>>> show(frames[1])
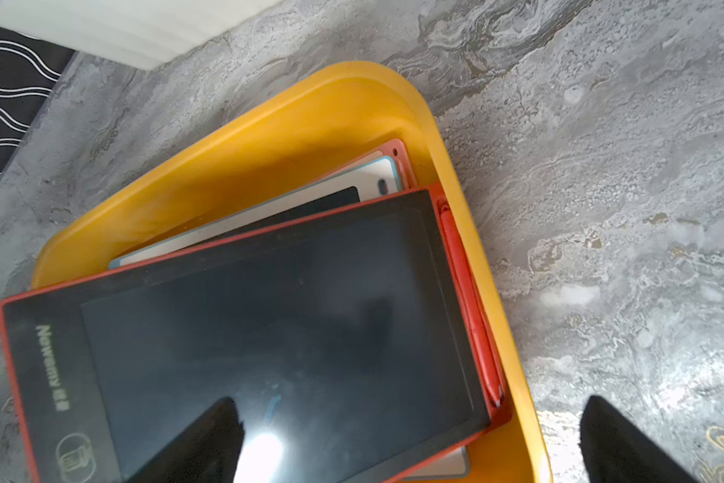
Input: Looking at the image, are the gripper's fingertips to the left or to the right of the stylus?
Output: Left.
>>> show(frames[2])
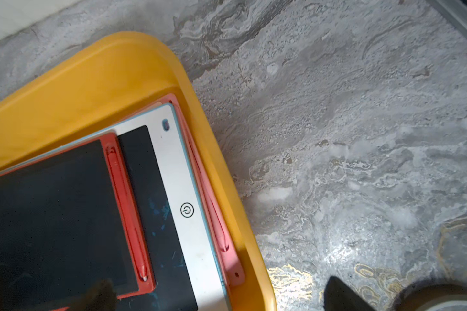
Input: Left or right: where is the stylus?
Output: Left.
